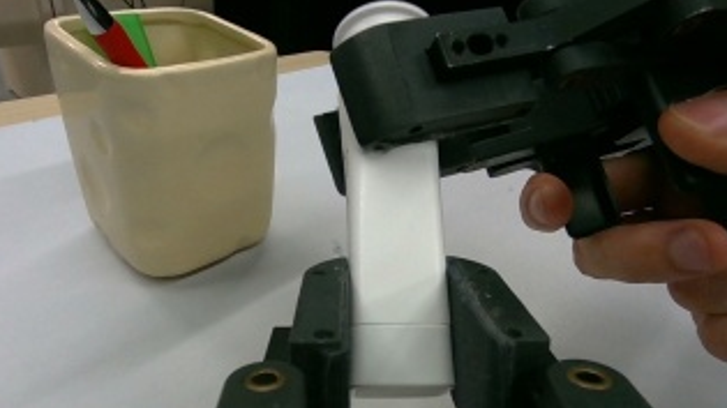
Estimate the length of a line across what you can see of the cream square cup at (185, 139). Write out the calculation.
Actual size ≈ 9.8 cm
Opposite edges: (73, 150), (273, 132)
Apparent size = √((273 - 73)² + (150 - 132)²) = 201 px
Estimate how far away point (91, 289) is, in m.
0.26
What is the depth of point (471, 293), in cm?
8.2
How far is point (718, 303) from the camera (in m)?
0.14
